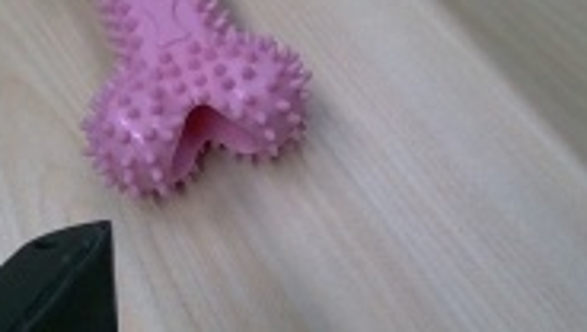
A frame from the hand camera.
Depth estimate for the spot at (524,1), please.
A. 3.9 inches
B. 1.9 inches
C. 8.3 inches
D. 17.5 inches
C.
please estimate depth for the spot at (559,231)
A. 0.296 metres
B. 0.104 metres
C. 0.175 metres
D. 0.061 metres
C.
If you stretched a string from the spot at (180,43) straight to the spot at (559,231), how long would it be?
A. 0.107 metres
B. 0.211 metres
A.
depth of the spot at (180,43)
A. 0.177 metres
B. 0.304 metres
A.
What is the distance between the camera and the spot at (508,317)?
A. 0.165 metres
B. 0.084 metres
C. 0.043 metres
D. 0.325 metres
A.
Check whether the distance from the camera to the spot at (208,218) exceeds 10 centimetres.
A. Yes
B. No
A.
